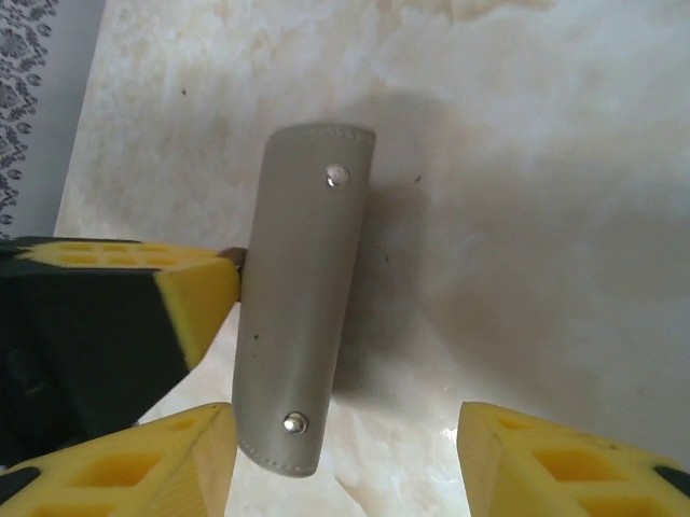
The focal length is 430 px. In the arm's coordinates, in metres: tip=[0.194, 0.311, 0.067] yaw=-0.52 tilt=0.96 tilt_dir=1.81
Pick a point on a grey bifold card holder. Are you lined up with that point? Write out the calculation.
Grey bifold card holder: at (317, 164)
Where the gripper would land, going straight down: (471, 398)
Error right in the image ≈ -0.014 m
Error up in the image ≈ 0.067 m
Image right, in the arm's axes = (cos(yaw), sin(yaw)) = (cos(-0.52), sin(-0.52)) = (0.868, -0.497)
Image up, in the arm's axes = (-sin(yaw), cos(yaw)) = (0.497, 0.868)
Move = error right × image right + error up × image up = -0.014 × (0.868, -0.497) + 0.067 × (0.497, 0.868) = (0.021, 0.065) m
Goal = tip + move = (0.194, 0.311) + (0.021, 0.065) = (0.215, 0.376) m
Distance to move = √(0.021² + 0.065²) = 0.068 m
Lined up (within 0.02 m)? 0.068 ≥ 0.02, so no
